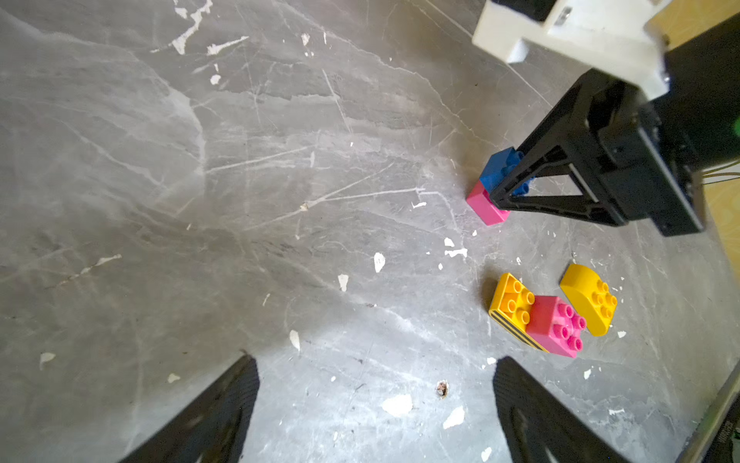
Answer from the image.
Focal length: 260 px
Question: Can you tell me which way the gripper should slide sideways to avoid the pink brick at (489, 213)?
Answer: left

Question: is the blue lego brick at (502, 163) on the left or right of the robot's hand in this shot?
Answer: right

